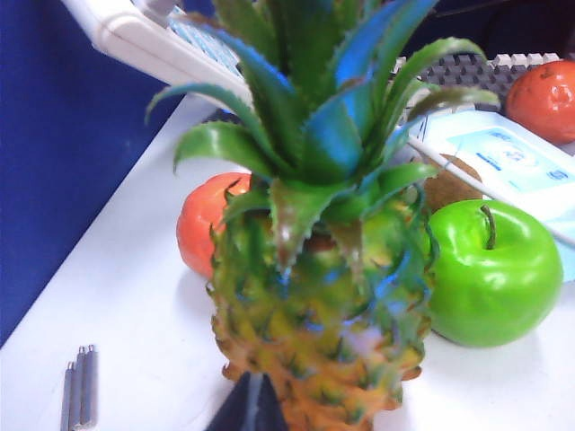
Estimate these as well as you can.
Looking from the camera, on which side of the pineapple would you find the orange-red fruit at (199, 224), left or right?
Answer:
left
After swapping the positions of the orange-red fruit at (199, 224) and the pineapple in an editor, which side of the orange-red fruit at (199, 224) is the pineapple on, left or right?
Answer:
left
